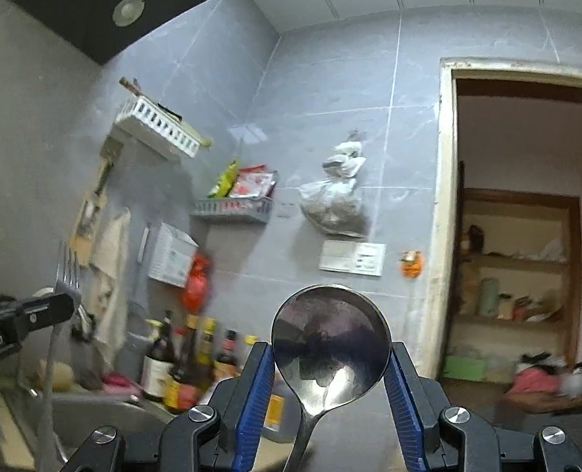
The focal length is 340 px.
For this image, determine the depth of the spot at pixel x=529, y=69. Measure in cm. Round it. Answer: 79 centimeters from the camera.
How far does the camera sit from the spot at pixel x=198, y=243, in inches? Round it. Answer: It's roughly 44 inches from the lens.
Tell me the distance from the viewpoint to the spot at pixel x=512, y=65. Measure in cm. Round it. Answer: 82 centimeters.
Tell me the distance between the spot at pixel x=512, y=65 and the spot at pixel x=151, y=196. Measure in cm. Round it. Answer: Roughly 123 centimeters in a straight line.
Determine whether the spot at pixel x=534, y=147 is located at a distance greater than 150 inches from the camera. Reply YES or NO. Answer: NO
